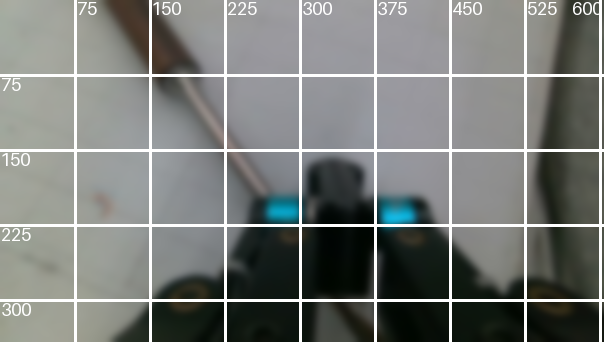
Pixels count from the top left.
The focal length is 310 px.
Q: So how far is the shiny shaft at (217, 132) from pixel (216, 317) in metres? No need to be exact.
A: 0.08
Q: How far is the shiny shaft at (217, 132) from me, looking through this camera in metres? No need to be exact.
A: 0.12
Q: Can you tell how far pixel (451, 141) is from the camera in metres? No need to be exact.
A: 0.12
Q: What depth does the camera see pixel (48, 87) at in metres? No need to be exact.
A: 0.13
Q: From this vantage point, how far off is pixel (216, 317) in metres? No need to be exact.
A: 0.05
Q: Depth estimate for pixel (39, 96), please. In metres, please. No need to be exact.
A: 0.13
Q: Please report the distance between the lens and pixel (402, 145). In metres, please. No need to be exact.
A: 0.12
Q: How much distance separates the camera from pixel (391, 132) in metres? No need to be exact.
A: 0.12
